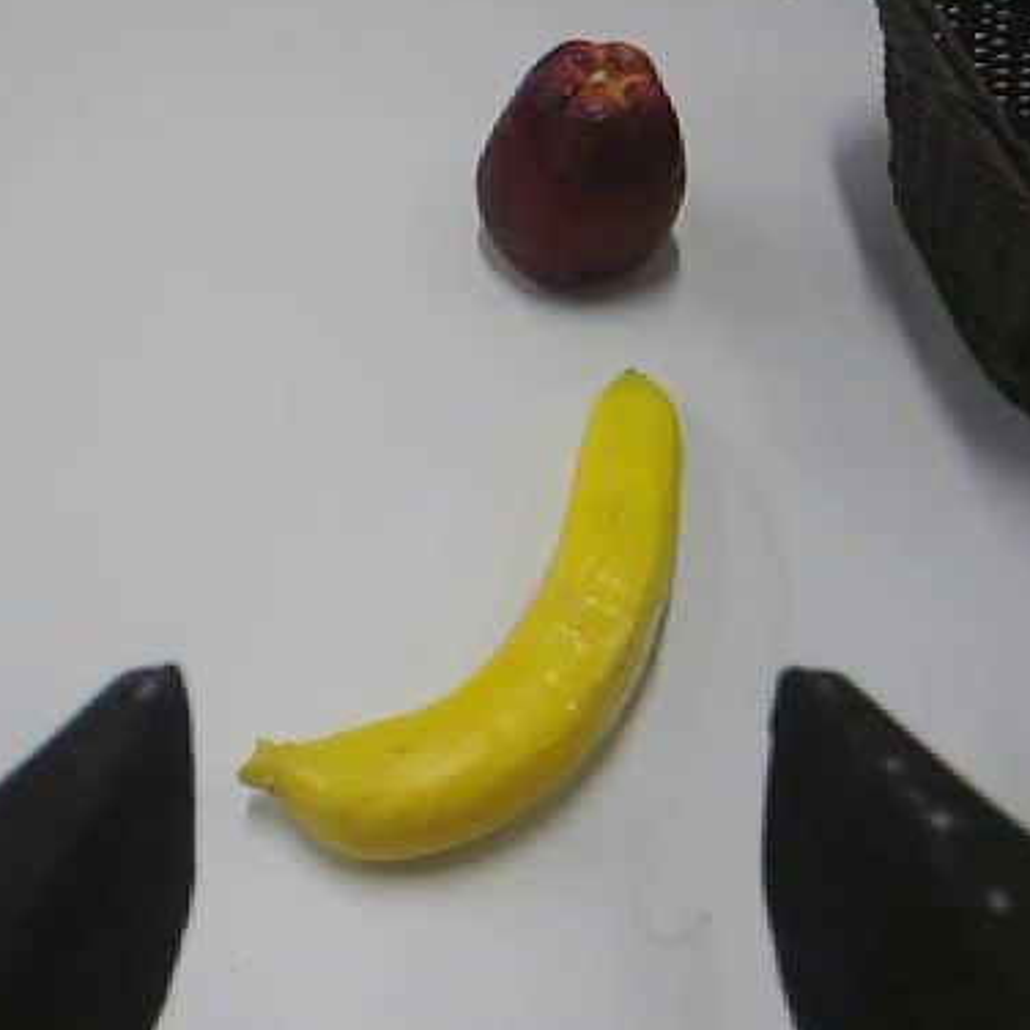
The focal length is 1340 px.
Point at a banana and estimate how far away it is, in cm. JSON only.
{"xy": [601, 598], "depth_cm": 36.9}
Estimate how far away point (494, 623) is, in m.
0.398
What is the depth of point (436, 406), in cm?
45.5
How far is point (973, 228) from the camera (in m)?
0.429
